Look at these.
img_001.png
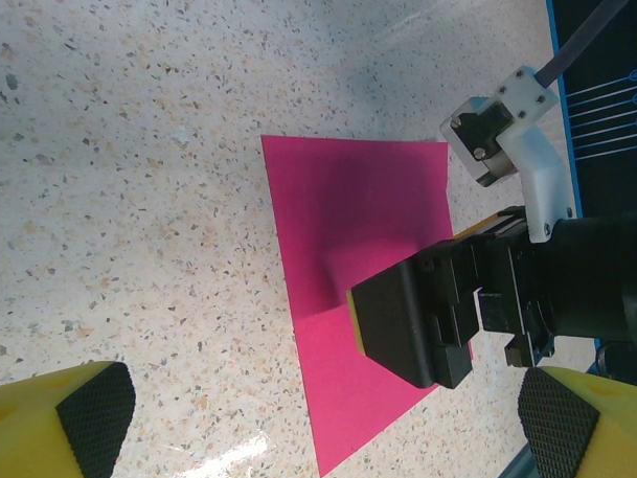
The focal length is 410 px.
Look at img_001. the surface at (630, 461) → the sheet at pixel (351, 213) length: 0.210 m
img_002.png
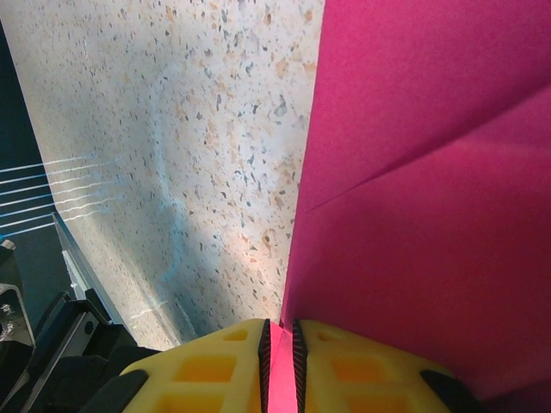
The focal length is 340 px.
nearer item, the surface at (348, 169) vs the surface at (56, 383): The surface at (348, 169)
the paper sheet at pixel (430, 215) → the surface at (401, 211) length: 0.005 m
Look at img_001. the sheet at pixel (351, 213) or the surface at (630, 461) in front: The surface at (630, 461)
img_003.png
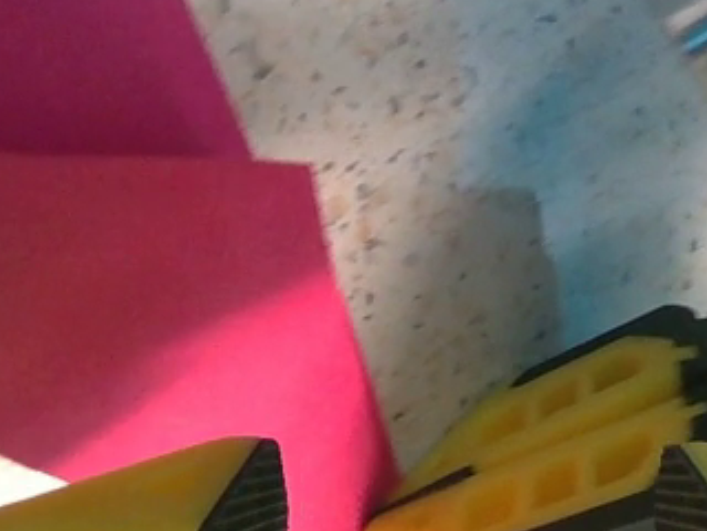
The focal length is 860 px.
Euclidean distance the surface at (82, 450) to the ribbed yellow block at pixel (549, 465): 0.069 m
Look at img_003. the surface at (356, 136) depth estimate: 0.143 m
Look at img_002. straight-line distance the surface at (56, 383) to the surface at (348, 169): 0.136 m
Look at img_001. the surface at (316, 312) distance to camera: 0.234 m
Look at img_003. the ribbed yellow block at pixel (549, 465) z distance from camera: 0.139 m
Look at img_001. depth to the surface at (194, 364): 0.181 m
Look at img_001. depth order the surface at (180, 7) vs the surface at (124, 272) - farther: The surface at (180, 7)
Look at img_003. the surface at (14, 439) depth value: 0.121 m
